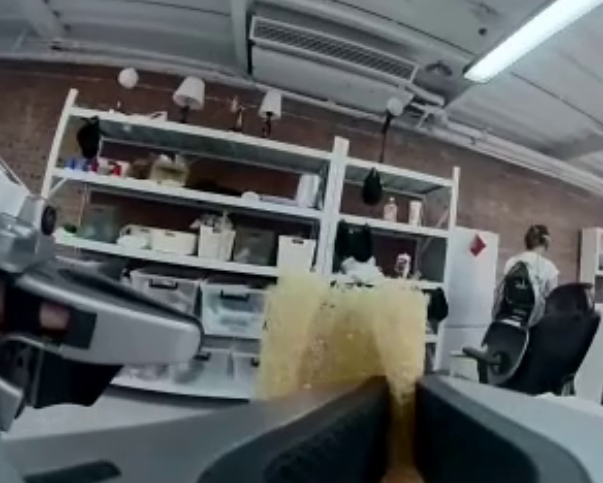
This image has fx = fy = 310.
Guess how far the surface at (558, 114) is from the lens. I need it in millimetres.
It's about 2225 mm away.

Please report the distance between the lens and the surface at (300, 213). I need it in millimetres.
Roughly 2086 mm.

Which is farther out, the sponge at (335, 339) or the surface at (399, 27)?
It's the surface at (399, 27).

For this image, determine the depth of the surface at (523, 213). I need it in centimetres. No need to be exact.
Approximately 301 cm.

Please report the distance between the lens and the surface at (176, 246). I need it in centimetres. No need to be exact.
That's 201 cm.

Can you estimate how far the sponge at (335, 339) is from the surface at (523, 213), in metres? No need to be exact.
Roughly 3.91 m.

